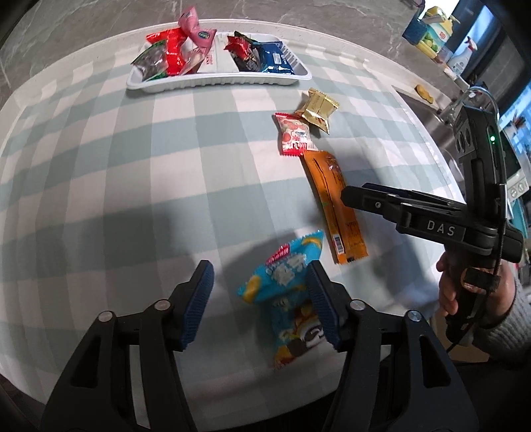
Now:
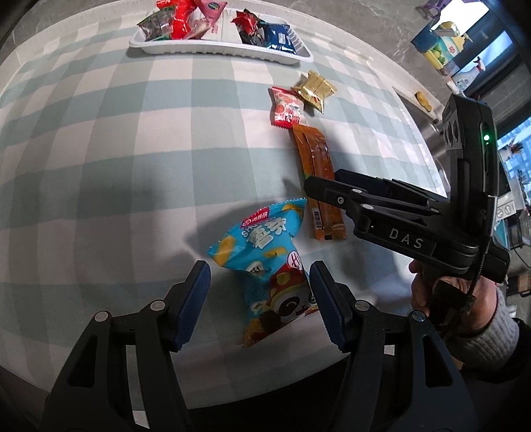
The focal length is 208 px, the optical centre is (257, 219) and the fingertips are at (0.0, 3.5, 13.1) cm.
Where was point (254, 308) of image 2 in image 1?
[281, 336]
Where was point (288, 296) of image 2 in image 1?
[312, 325]
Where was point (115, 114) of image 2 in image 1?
[125, 162]
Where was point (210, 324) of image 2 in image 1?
[244, 354]
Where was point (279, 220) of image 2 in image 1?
[300, 256]
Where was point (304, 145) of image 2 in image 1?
[316, 171]
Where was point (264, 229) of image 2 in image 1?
[286, 266]
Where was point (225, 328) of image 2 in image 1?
[258, 356]
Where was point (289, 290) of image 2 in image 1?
[313, 320]
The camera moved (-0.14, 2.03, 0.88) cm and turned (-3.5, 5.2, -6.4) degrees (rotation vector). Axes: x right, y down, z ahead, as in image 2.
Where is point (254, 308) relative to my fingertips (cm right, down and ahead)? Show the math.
In image 1: (281, 336)
Lens distortion: too large to triangulate
Estimated depth ~ 12.6 cm
Right of the camera ~ -0.2 cm
Down from the camera ~ 5.8 cm
From the fingertips = (right, down, depth) - fingertips = (-0.2, 5.8, 12.6) - (0.0, 3.5, 13.1) = (-0.2, 2.3, -0.5) cm
Is that point where the fingertips would close? no
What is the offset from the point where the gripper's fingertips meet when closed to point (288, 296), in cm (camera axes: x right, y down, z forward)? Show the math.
In image 1: (312, 325)
Lens distortion: too large to triangulate
Estimated depth ~ 11.7 cm
Right of the camera ~ 1.8 cm
Down from the camera ~ 4.6 cm
From the fingertips = (right, down, depth) - fingertips = (1.8, 4.6, 11.7) - (0.0, 3.5, 13.1) = (1.8, 1.1, -1.4) cm
Is that point where the fingertips would close? yes
